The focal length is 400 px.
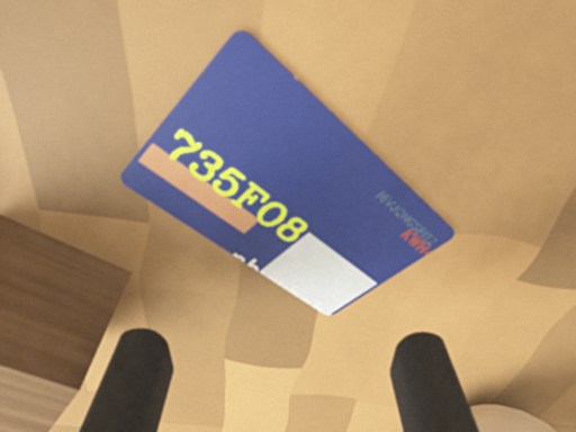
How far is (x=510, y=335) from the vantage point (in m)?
0.152

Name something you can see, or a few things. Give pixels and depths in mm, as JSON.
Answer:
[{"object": "card", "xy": [282, 182], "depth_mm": 110}, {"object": "cube", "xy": [48, 323], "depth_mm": 105}]

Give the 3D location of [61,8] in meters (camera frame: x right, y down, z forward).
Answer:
(-0.048, -0.044, 0.085)

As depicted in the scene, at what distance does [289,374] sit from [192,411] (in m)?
0.055

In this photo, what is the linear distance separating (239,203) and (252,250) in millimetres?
18

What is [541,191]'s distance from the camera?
0.370ft

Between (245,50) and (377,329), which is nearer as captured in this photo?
(245,50)

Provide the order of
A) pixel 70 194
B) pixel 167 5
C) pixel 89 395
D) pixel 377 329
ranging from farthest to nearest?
pixel 89 395
pixel 377 329
pixel 70 194
pixel 167 5

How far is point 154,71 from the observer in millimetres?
92

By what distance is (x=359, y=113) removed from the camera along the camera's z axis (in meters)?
0.099

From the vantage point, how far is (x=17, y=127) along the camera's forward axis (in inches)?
3.97

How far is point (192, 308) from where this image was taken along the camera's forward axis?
0.143 m

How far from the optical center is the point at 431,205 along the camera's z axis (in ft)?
0.379

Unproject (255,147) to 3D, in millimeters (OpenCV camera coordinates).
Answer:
(-8, -18, 103)

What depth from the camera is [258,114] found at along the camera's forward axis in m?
0.098

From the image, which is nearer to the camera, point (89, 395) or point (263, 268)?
point (263, 268)

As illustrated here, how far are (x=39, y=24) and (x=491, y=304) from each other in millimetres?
157

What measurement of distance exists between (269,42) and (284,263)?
68mm
